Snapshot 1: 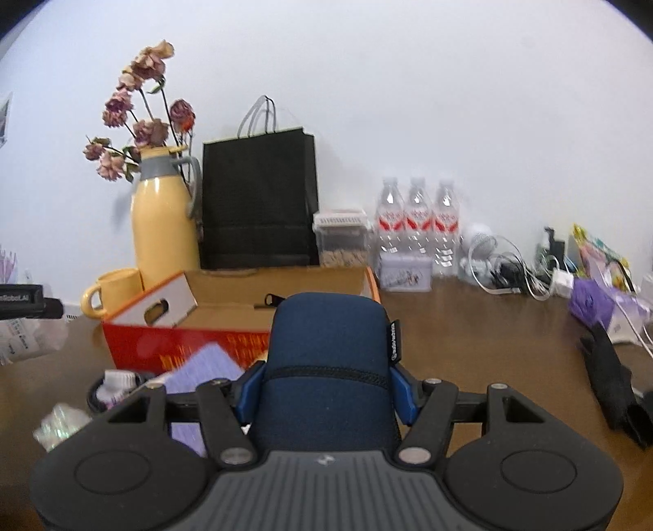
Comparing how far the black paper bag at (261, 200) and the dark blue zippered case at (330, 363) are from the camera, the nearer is the dark blue zippered case.
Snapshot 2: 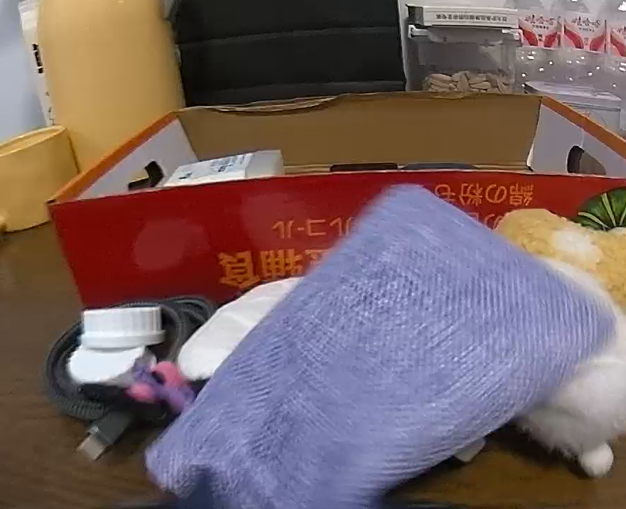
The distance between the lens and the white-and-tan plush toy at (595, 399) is 5.3 inches.
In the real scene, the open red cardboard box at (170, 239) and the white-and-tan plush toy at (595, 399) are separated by 7.7 inches, point to point.
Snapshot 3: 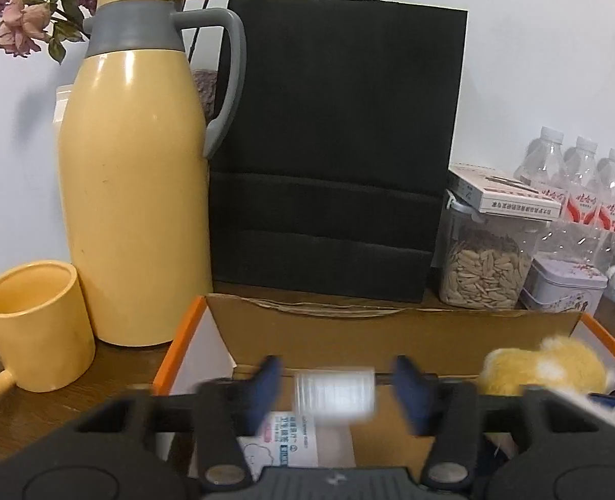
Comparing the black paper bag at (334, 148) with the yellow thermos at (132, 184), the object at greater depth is the black paper bag.
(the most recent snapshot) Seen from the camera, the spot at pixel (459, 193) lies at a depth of 14.5 inches.
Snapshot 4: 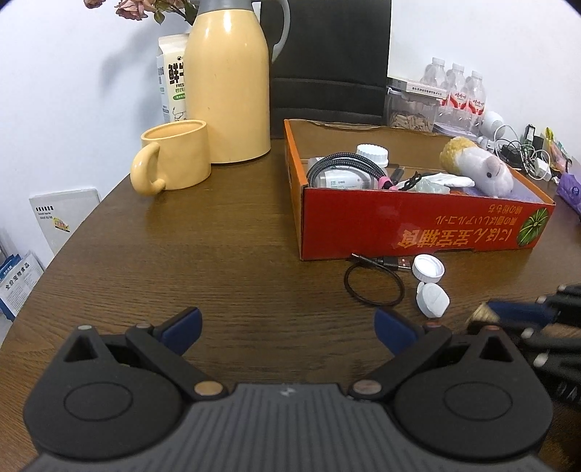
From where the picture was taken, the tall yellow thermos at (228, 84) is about 12.9 inches away.
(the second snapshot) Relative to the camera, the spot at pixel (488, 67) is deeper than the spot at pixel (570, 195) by 11.4 inches.
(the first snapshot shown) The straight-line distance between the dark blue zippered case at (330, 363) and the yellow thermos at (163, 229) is 20.6 inches.
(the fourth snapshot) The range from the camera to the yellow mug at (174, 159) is 12.1 inches.
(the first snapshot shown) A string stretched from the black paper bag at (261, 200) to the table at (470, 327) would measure 18.0 inches.
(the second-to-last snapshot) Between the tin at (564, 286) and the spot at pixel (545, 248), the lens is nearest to the tin at (564, 286).
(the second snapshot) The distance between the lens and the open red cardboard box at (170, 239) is 9.8 inches.
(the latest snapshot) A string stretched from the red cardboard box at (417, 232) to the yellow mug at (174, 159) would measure 11.3 inches.
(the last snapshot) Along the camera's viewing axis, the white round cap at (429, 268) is 8.2 inches out.
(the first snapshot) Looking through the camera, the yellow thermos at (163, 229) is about 19.7 inches away.
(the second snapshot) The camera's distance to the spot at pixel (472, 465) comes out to 6.5 inches.
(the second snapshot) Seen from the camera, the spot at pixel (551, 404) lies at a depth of 5.4 inches.
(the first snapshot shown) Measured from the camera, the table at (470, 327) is 16.3 inches away.
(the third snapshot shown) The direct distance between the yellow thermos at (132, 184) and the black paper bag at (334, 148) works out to 7.9 inches.
